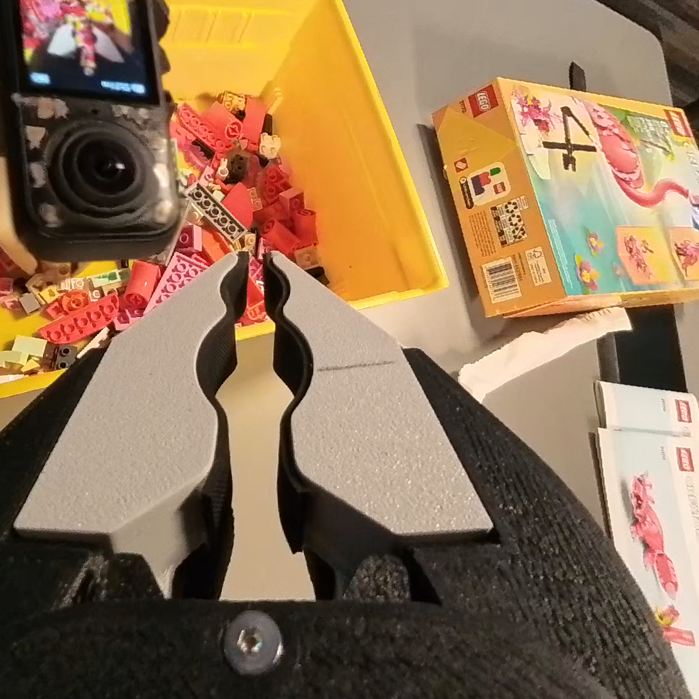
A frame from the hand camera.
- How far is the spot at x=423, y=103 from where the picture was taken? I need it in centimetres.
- Estimated at 46.3 cm.
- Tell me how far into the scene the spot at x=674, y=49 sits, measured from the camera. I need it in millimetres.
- It's about 2444 mm away.
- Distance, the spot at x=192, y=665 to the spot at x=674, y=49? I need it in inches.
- Approximately 123.5 in.
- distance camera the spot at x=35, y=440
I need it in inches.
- It's about 2.8 in away.
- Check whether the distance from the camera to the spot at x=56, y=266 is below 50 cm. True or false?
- true
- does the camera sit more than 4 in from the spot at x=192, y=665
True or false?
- false
